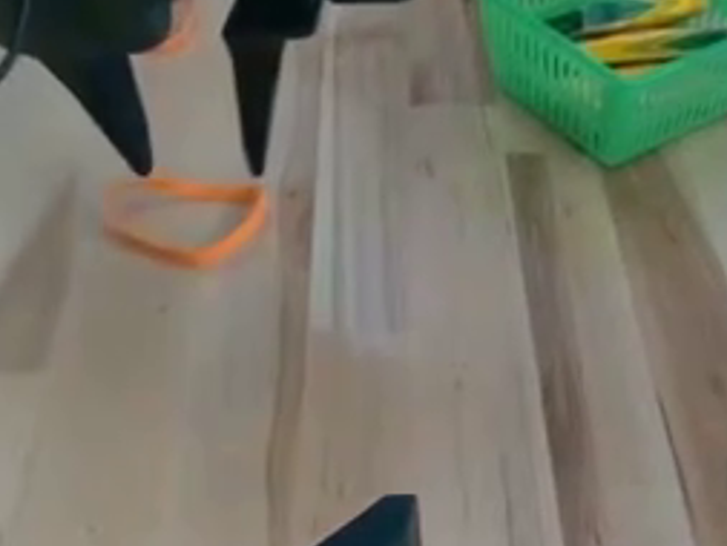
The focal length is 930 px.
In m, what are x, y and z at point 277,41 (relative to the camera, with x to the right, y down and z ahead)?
(-0.027, -0.078, 0.334)

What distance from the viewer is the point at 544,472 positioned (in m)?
0.317

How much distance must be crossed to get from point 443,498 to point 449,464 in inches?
0.58

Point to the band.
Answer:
(188,216)

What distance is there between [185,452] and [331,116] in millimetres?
206

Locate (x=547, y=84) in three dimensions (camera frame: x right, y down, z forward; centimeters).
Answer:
(8.9, -8.9, 44.7)

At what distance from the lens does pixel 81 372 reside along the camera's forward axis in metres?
0.359

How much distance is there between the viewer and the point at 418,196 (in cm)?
43.0

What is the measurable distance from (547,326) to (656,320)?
4.6cm

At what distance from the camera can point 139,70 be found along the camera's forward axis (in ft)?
1.671

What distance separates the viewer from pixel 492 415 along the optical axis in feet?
1.104

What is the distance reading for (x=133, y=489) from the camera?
1.052ft

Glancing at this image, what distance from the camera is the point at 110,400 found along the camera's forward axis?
349 millimetres

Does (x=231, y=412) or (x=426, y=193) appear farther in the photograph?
(x=426, y=193)

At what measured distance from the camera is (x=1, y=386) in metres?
0.356

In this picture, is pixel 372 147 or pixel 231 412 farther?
pixel 372 147

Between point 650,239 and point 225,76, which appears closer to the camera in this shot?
point 650,239

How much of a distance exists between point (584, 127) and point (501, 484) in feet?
0.637
